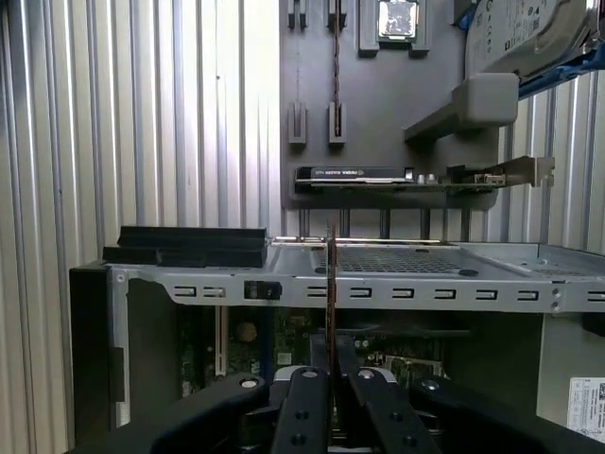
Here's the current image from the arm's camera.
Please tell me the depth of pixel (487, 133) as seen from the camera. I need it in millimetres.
348 mm.
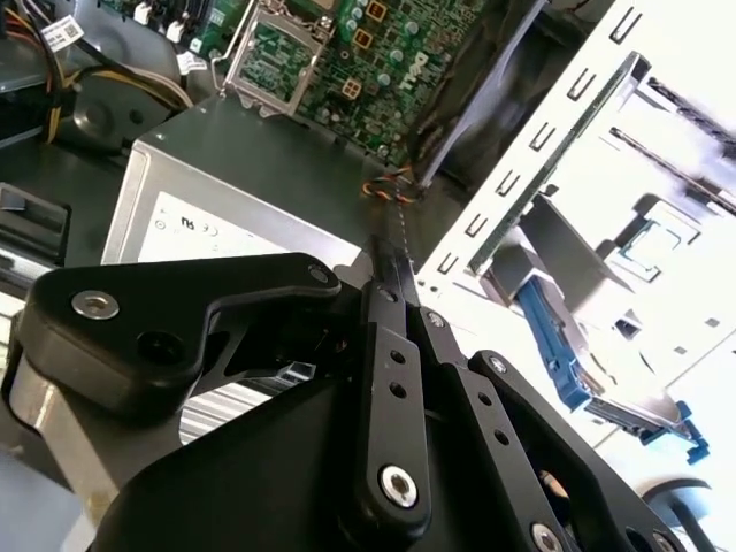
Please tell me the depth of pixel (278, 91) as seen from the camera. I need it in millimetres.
317 mm.
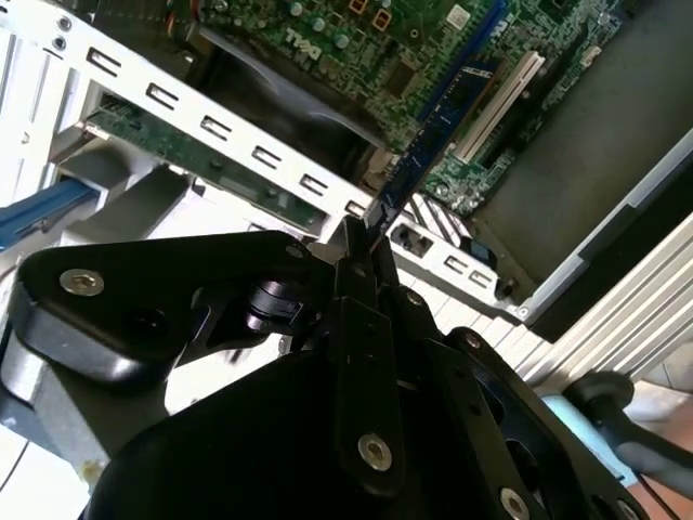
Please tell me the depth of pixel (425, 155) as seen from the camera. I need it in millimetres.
140 mm.
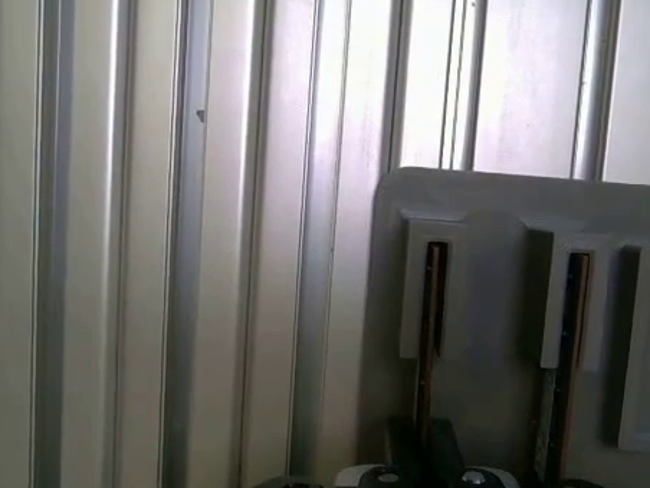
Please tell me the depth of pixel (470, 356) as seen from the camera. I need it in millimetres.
160 mm.
